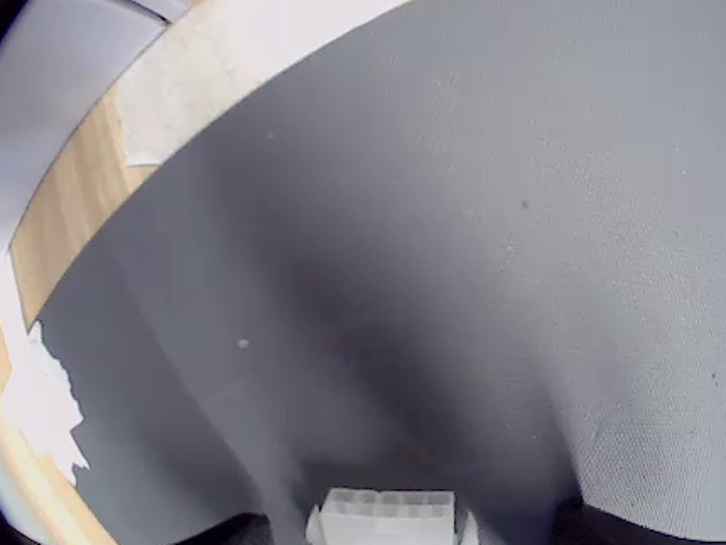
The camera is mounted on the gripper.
Give me the range from the camera to the spot at (291, 441).
Answer: approx. 7.8cm
Give me the range from the camera to the tiny white blocky plastic terminal @ (389, 544).
Answer: approx. 6.6cm
Give me the range from the camera to the spot at (677, 7).
Answer: approx. 5.6cm
Give me the range from the camera to the spot at (642, 520).
Answer: approx. 6.9cm
Give me the range from the camera to the spot at (429, 292).
Answer: approx. 7.1cm
Give me the range from the camera to the spot at (97, 365).
Answer: approx. 8.6cm
Depth estimate for the spot at (353, 17), please.
Answer: approx. 6.8cm
